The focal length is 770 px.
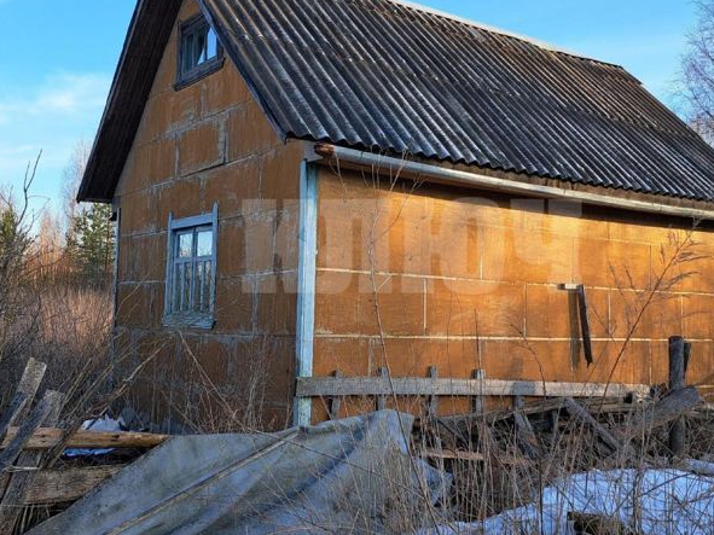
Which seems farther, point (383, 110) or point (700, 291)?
point (700, 291)

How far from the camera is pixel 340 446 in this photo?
5.35m

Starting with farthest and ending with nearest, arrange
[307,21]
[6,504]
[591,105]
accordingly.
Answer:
[591,105], [307,21], [6,504]

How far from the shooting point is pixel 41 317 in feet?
22.0

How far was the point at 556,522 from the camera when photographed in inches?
149

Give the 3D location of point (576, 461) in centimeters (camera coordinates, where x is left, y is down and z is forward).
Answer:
(-146, 129, 509)

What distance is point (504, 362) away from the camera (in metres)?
8.25

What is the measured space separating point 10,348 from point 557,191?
546cm

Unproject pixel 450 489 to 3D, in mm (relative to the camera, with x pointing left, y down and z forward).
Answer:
(-699, 1658, 5794)

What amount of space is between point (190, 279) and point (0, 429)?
16.4ft

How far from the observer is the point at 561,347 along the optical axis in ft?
28.5

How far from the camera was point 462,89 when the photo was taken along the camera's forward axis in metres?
9.38

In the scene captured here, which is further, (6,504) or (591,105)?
(591,105)

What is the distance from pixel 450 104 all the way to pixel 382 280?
8.22 feet

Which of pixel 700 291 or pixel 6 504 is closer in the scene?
pixel 6 504

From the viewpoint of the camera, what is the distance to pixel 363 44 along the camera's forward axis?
9.38m

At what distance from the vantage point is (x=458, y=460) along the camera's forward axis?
4.98 metres

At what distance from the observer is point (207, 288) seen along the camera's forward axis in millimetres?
8847

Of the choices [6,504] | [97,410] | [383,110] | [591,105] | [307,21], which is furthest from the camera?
[591,105]

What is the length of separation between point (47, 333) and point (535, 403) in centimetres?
539

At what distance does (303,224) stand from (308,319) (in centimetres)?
87

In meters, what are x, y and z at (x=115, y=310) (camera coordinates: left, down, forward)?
(3.15, 0.56, 10.40)

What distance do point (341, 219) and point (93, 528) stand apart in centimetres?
361
